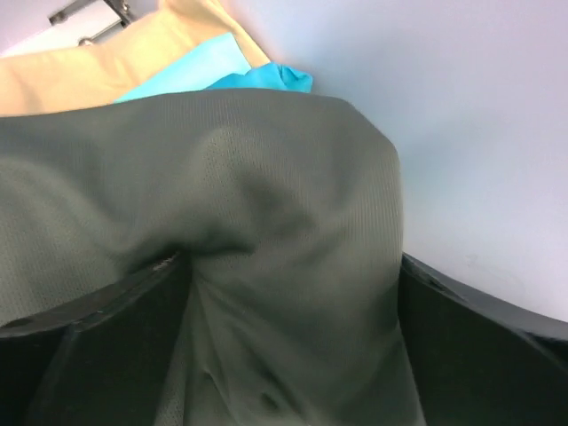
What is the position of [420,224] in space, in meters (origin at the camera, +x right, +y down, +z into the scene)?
(0.100, 0.004, 0.270)

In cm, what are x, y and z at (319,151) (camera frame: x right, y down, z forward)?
(1.1, -2.5, 13.3)

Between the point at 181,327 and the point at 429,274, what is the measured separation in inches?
3.68

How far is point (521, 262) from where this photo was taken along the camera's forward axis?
22.9 centimetres

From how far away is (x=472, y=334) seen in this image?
0.082 metres

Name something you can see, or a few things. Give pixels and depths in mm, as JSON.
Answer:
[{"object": "grey shirt", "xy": [266, 177], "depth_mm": 125}]

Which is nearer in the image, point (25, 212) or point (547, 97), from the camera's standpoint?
point (25, 212)

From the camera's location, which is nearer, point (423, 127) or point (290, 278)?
point (290, 278)

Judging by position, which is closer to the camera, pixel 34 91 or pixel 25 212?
pixel 25 212

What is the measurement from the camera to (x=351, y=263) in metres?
0.125

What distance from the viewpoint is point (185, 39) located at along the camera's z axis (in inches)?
8.86

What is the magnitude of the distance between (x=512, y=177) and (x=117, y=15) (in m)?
0.295

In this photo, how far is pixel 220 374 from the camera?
0.136 metres

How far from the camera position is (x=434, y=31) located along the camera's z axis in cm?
15.8

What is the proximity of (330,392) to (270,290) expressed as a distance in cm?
4.4

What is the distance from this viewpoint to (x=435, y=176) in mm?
223

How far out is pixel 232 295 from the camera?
13.3cm

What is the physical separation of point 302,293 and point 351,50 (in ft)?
0.468
